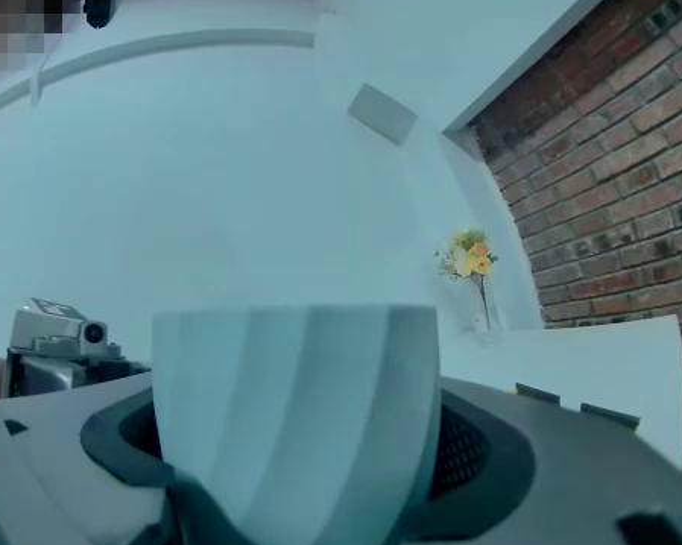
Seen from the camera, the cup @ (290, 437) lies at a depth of 5.9cm.
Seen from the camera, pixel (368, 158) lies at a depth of 70.8cm.
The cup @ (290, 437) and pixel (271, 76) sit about 99.2cm from each other.
